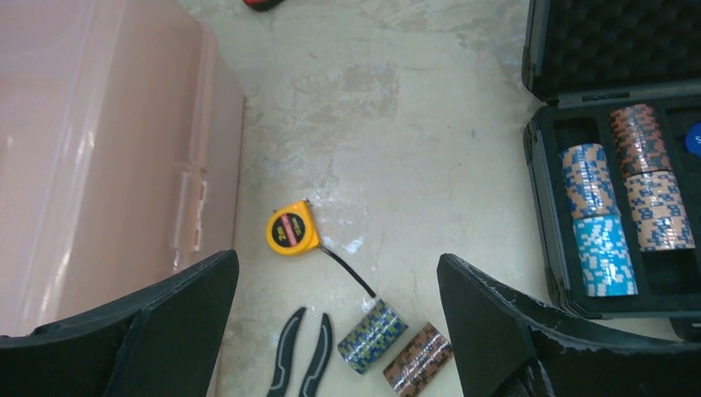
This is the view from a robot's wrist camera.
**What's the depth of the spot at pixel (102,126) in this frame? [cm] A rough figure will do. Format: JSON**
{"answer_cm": 26}

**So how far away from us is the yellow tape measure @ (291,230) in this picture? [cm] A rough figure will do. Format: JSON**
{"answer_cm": 40}

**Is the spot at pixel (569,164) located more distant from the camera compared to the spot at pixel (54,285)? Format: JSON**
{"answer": true}

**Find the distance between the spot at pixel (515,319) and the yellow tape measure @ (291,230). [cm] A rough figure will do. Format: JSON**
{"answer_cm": 34}

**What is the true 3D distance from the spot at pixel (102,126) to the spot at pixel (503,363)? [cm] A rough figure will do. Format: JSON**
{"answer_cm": 29}

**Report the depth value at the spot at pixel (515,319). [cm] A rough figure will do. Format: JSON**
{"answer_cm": 8}

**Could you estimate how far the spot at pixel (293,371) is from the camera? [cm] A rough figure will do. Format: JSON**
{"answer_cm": 38}

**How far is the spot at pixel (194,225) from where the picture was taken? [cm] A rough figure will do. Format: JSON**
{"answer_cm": 33}

